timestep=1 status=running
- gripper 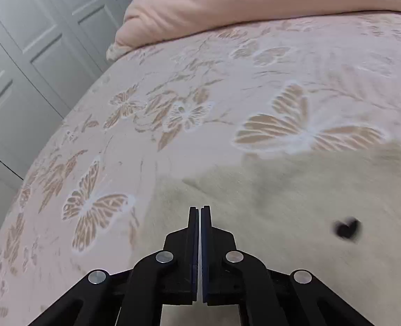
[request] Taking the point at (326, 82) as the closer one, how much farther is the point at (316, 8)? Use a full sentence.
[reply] Measured from the camera, the point at (316, 8) sits behind the point at (326, 82) by 5 inches.
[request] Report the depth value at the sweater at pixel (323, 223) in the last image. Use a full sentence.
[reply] Looking through the camera, the sweater at pixel (323, 223) in the last image is about 5 inches away.
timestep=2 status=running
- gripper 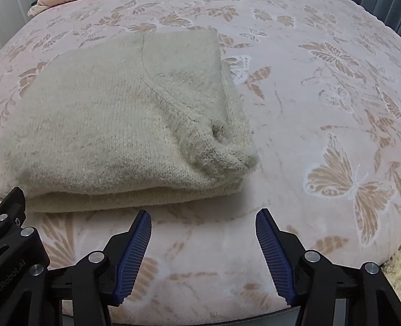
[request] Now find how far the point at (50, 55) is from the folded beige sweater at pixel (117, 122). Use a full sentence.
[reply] Between the folded beige sweater at pixel (117, 122) and the point at (50, 55), the distance is 16 inches.
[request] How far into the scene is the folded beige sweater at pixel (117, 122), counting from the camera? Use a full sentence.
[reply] The folded beige sweater at pixel (117, 122) sits 6 inches from the camera.
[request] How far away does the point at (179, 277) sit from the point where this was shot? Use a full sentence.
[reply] As far as I can tell, the point at (179, 277) is 6 inches from the camera.
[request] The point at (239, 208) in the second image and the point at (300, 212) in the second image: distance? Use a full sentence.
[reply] The distance of the point at (239, 208) in the second image from the point at (300, 212) in the second image is about 2 inches.
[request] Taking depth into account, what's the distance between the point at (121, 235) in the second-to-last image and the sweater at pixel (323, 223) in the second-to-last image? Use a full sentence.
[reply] The distance from the point at (121, 235) in the second-to-last image to the sweater at pixel (323, 223) in the second-to-last image is 7 inches.
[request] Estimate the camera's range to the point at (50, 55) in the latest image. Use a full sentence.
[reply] The point at (50, 55) in the latest image appears at a camera distance of 14 inches.
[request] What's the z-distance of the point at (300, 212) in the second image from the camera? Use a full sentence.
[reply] The point at (300, 212) in the second image sits 7 inches from the camera.
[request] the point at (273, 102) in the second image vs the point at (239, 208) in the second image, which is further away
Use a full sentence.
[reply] As for the point at (273, 102) in the second image and the point at (239, 208) in the second image, the farther away is the point at (273, 102) in the second image.
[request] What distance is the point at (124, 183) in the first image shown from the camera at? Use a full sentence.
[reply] Relative to the camera, the point at (124, 183) in the first image shown sits at a depth of 10 inches.
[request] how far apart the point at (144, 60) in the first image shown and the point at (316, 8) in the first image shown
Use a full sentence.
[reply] The 3D distance between the point at (144, 60) in the first image shown and the point at (316, 8) in the first image shown comes to 17 inches.
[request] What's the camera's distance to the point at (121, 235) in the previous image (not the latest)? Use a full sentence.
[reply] Measured from the camera, the point at (121, 235) in the previous image (not the latest) is 8 inches away.
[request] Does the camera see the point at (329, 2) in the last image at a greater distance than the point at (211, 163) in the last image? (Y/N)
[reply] Y.
